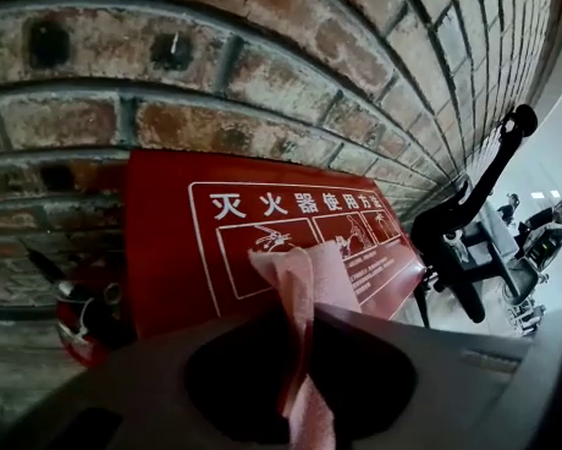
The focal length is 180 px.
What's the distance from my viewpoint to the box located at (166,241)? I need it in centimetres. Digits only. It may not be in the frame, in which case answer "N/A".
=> 9.7
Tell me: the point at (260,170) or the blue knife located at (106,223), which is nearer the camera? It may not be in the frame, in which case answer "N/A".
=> N/A
